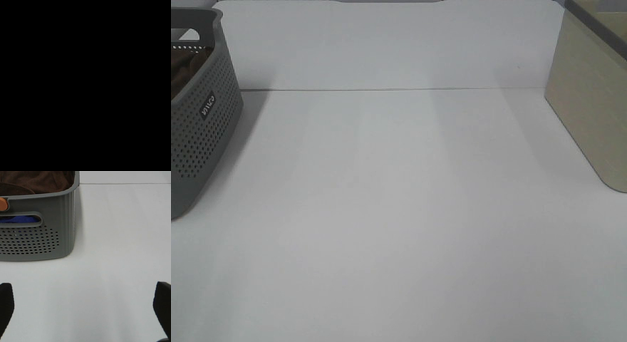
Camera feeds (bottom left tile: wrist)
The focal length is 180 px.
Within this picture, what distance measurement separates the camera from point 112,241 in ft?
1.638

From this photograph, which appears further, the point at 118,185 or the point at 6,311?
the point at 118,185

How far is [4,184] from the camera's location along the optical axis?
381mm

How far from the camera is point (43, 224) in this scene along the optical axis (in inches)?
13.56

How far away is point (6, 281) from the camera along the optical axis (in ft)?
1.332

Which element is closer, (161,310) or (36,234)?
(161,310)

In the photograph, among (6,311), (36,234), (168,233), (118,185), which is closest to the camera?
(6,311)

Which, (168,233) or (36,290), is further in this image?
(168,233)

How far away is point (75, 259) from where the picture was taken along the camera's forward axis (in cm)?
45.4

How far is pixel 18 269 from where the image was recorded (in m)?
0.428

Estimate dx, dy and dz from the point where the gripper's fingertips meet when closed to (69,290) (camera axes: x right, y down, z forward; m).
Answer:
(-0.035, 0.050, 0.275)

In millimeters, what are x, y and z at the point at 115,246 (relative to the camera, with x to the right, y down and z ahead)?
(83, -29, 488)

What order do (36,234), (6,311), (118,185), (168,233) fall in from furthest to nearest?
1. (118,185)
2. (168,233)
3. (36,234)
4. (6,311)

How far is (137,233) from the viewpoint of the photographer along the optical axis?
52.4 cm

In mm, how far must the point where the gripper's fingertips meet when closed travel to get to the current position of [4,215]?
254

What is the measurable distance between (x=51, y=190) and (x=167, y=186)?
0.478 m

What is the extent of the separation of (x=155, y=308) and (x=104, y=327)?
25.2cm

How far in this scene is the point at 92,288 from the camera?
40.2 cm

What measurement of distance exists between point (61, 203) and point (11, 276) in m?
0.218

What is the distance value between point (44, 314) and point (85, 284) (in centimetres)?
10.8

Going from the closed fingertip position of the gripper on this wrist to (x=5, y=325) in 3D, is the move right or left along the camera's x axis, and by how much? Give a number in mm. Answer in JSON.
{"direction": "left", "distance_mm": 48}

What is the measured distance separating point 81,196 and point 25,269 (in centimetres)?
35.2

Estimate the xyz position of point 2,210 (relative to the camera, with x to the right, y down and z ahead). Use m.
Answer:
(-0.142, -0.077, 0.297)

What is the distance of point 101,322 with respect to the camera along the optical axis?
35.6cm

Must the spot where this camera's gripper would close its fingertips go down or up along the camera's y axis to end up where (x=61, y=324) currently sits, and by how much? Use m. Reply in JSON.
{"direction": "down", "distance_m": 0.107}

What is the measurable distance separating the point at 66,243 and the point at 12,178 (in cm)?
27.9

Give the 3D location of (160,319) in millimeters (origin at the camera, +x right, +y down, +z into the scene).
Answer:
(48, 40, 116)
